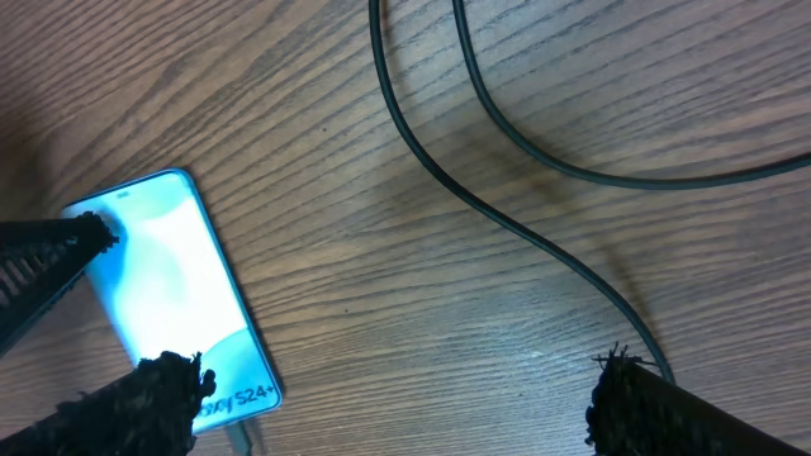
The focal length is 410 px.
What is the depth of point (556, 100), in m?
0.186
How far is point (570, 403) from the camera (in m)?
0.226
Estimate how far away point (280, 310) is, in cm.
25.0
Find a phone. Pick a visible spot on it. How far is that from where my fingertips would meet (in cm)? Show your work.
Where the fingertips would meet: at (400, 377), depth ≈ 9.5 cm
Phone: at (161, 279), depth ≈ 25.0 cm
Forward = object depth - fingertip depth = 25.0 - 9.5 = 15.5 cm
Right of the fingertips ≈ -14.7 cm
Down from the fingertips ≈ -0.2 cm
Straight-line distance = √(forward² + right² + down²) = √(15.5² + (-14.7)² + (-0.2)²) = 21.4 cm
